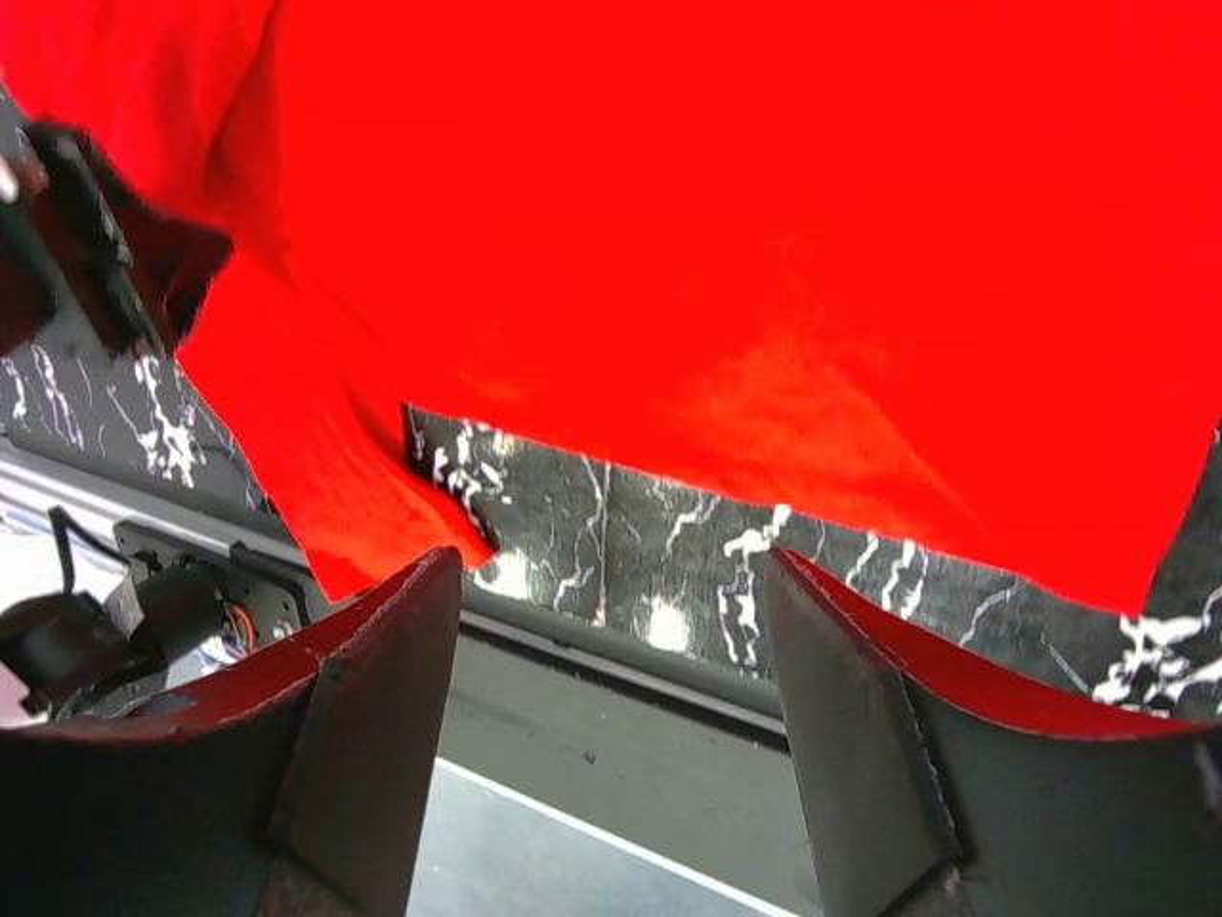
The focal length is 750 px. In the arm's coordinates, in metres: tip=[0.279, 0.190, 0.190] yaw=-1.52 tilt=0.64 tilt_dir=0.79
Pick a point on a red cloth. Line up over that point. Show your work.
Red cloth: pixel (863, 262)
Where the gripper would land: (815, 352)
Error right in the picture ≈ 0.015 m
Error up in the picture ≈ 0.035 m
Picture right, in the arm's axes = (cos(yaw), sin(yaw)) = (cos(-1.52), sin(-1.52)) = (0.051, -0.999)
Picture up, in the arm's axes = (-sin(yaw), cos(yaw)) = (0.999, 0.051)
Move = error right × picture right + error up × picture up = 0.015 × (0.051, -0.999) + 0.035 × (0.999, 0.051) = (0.036, -0.013) m
New position = tip + move = (0.279, 0.190) + (0.036, -0.013) = (0.315, 0.177) m
Length of the move = √(0.036² + (-0.013)²) = 0.038 m
Lined up before moving (within 0.02 m)? 0.038 ≥ 0.02, so no
